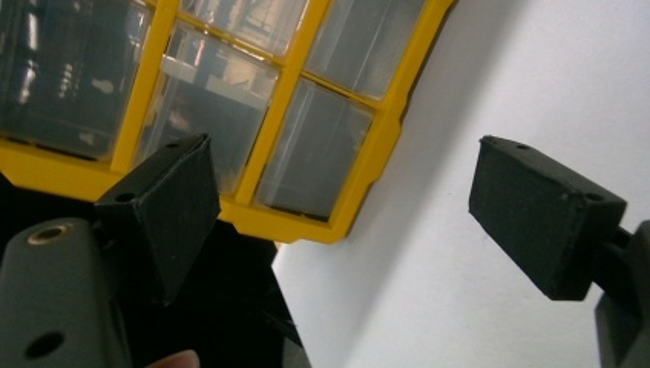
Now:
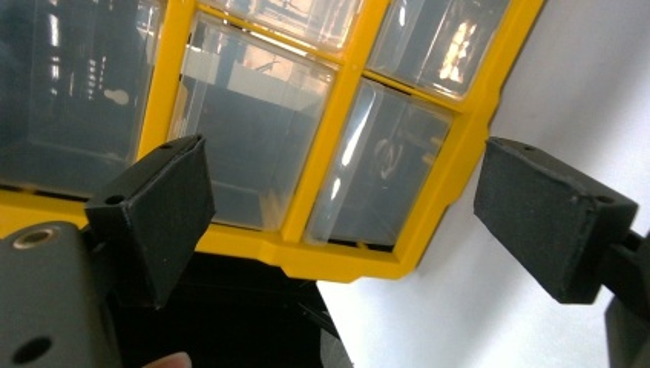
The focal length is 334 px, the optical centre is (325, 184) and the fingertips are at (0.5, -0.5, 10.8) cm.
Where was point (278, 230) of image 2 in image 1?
[232, 194]
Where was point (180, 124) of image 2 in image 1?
[155, 107]
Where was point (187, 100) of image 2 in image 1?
[163, 89]
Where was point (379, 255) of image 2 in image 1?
[316, 222]
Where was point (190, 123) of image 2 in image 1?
[163, 107]
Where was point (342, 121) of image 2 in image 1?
[284, 111]
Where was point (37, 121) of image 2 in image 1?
[34, 101]
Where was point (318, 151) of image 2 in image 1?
[264, 133]
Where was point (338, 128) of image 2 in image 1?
[280, 115]
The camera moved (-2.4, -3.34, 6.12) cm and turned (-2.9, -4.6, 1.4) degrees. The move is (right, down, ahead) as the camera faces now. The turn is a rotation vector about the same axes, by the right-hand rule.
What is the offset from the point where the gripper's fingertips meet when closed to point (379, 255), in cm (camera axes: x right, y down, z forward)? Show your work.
Same point in image 1: (316, 222)
Lens distortion: small
With the camera's turn undone = (316, 222) rotated by (2.9, 4.6, -1.4) degrees = (344, 205)
Parallax in y = 205 - 255 = -50 px
Pixels from centre = 205 - 184 = 21 px
Depth = (focal length × move down - pixels from centre × move ahead) / parallax = (334 × (-3.34) - 21 × 6.12) / (-50) = (-1115.56 - 128.52) / (-50) = -1244.08 / (-50) = 24.9 cm
Right of the camera = (x - centre x) × depth / focal length = (379 - 325) × 24.9 / 334 = 4.0 cm
Down from the camera = (y - centre y) × depth / focal length = (255 - 184) × 24.9 / 334 = 5.3 cm
Offset = (right, down, depth) - fingertips = (4.0, 5.3, 24.9) - (0.5, -0.5, 10.8) = (3.5, 5.8, 14.1) cm
If I closed now, would that point be between the fingertips? no
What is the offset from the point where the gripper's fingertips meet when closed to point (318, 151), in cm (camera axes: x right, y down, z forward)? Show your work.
Same point in image 1: (264, 133)
Lens distortion: small
With the camera's turn undone = (264, 133) rotated by (2.9, 4.6, -1.4) degrees = (290, 117)
Parallax in y = 117 - 151 = -34 px
Pixels from centre = 117 - 184 = -67 px
Depth = (focal length × move down - pixels from centre × move ahead) / parallax = (334 × (-3.34) - (-67) × 6.12) / (-34) = (-1115.56 - (-410.04)) / (-34) = -705.52 / (-34) = 20.8 cm
Right of the camera = (x - centre x) × depth / focal length = (318 - 325) × 20.8 / 334 = -0.4 cm
Down from the camera = (y - centre y) × depth / focal length = (151 - 184) × 20.8 / 334 = -2.1 cm
Offset = (right, down, depth) - fingertips = (-0.4, -2.1, 20.8) - (0.5, -0.5, 10.8) = (-0.9, -1.6, 10.0) cm
If I closed now, would that point be between the fingertips? no
